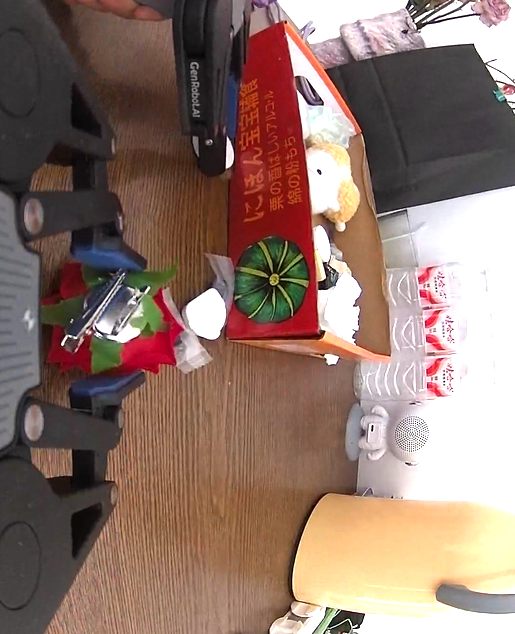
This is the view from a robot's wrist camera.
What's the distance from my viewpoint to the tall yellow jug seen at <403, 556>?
253 millimeters
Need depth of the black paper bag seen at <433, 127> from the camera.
398 millimeters
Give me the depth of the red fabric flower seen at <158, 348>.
130 millimeters
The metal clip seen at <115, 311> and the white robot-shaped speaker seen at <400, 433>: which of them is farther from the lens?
the white robot-shaped speaker
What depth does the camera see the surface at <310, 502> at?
339 millimeters
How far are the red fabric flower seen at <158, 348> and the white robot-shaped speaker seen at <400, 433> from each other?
388 millimeters
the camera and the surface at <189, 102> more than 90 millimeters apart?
yes
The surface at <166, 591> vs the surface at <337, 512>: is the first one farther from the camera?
no
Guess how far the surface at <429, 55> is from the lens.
405 millimeters
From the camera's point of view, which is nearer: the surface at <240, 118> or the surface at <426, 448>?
the surface at <240, 118>
